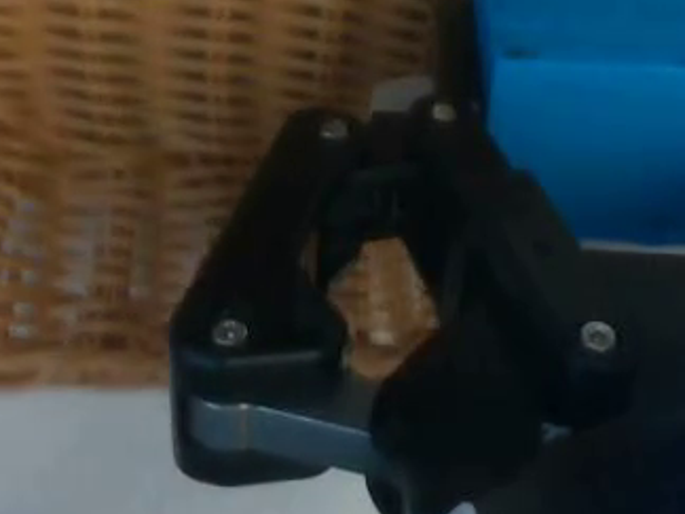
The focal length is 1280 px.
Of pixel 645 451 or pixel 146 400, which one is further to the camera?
pixel 146 400

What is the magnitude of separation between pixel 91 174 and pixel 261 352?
0.549 ft

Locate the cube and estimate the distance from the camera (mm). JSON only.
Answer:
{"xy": [614, 72], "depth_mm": 183}

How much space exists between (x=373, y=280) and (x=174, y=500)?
12.7 cm

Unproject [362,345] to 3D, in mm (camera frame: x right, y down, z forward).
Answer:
(5, 20, 296)

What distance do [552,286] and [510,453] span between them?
21 millimetres

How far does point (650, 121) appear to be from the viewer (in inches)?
7.41

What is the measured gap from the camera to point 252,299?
15.8cm

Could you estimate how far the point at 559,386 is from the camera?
13.6cm

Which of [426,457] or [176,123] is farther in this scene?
[176,123]

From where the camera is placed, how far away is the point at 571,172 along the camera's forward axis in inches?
7.69

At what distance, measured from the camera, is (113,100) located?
302mm

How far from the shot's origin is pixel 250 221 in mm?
172

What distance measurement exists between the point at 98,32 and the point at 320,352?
0.16m

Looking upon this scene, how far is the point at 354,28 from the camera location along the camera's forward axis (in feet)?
0.98

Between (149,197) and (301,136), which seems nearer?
(301,136)

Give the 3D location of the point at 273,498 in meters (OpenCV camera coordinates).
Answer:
(-0.021, 0.075, 0.403)

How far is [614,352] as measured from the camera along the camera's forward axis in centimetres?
13.4
